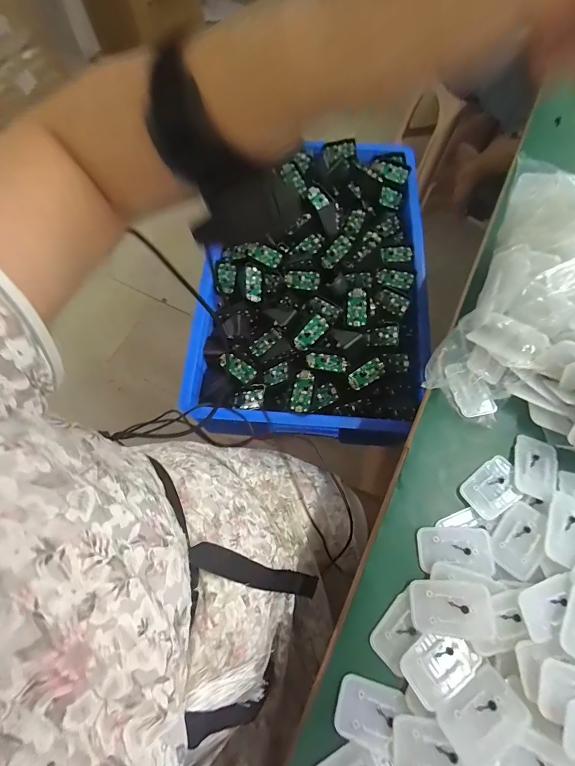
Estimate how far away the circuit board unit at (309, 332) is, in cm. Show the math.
Opposite edges: (325, 318), (295, 348)
Actual size ≈ 6.9 cm
Size in pixels = √((325 - 295)² + (348 - 318)²) = 42 px
Focal length ≈ 350 px
Distance = focal length × actual size / size in pixels = 350 × 6.9 / 42 = 57.5 cm
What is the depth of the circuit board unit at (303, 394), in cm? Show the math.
Opposite edges: (307, 370), (298, 413)
Actual size ≈ 7.0 cm
Size in pixels = √((307 - 298)² + (413 - 370)²) = 44 px
Distance = focal length × actual size / size in pixels = 350 × 7.0 / 44 = 55.7 cm
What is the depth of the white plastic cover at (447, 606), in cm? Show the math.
Opposite edges: (410, 611), (494, 611)
Actual size ≈ 7.9 cm
Size in pixels = 494 - 410 = 84 px
Distance = focal length × actual size / size in pixels = 350 × 7.9 / 84 = 32.9 cm
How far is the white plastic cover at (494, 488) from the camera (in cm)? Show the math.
Opposite edges: (465, 501), (511, 464)
Actual size ≈ 6.5 cm
Size in pixels = √((511 - 465)² + (501 - 464)²) = 59 px
Distance = focal length × actual size / size in pixels = 350 × 6.5 / 59 = 38.6 cm
